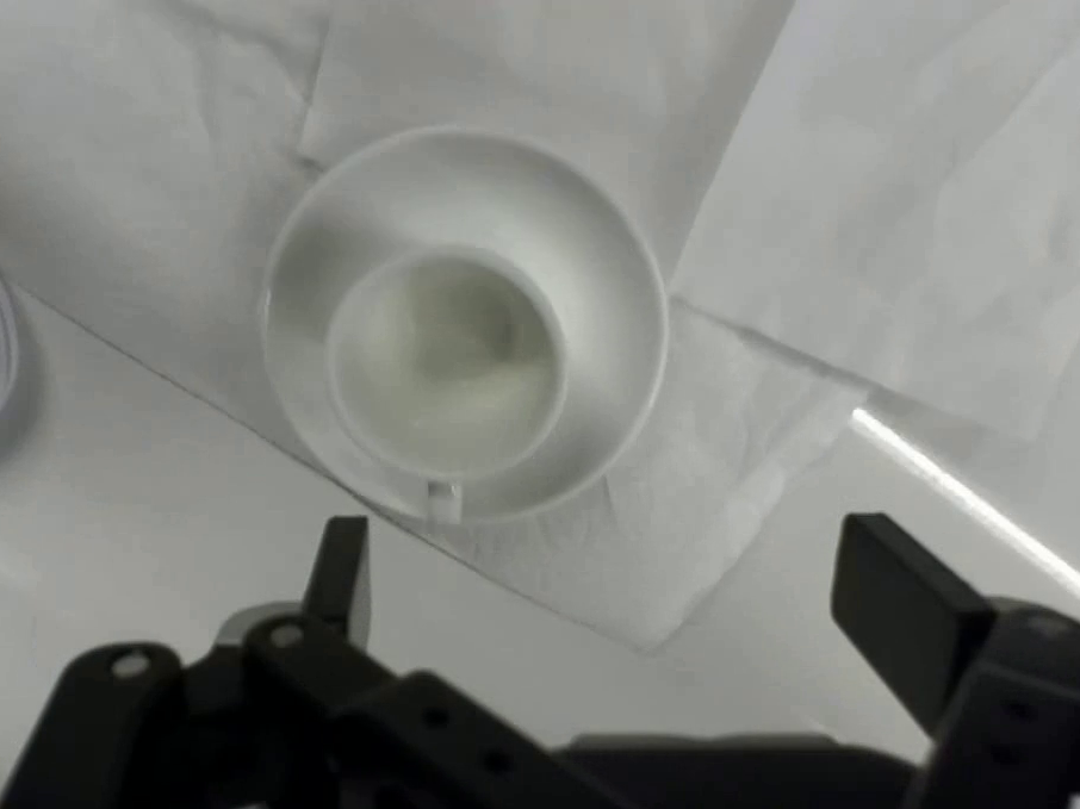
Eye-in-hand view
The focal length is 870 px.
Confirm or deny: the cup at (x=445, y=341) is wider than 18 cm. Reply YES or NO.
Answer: NO
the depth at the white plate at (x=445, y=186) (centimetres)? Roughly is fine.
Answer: 25 cm
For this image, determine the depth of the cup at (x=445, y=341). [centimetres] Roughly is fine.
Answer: 27 cm
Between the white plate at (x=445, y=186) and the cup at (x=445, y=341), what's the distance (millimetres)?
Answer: 47 mm
